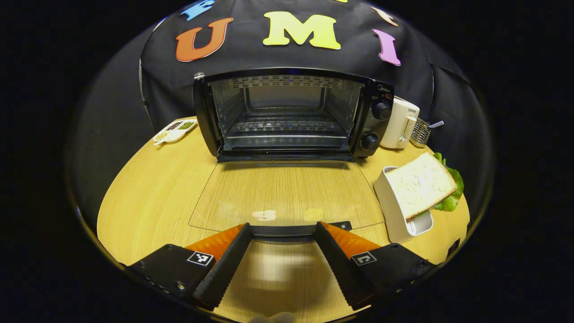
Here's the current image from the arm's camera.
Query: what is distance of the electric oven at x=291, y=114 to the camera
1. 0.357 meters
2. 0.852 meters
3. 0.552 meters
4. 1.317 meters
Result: 1
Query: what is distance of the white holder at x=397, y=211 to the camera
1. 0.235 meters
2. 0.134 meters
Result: 2
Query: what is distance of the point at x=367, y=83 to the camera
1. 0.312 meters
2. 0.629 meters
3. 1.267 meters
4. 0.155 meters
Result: 4
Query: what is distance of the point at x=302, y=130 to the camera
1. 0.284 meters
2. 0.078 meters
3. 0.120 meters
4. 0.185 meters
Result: 1
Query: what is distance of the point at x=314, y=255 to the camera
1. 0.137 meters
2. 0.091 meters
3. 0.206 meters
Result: 1
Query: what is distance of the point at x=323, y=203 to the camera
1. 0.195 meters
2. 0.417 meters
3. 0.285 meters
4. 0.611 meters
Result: 1
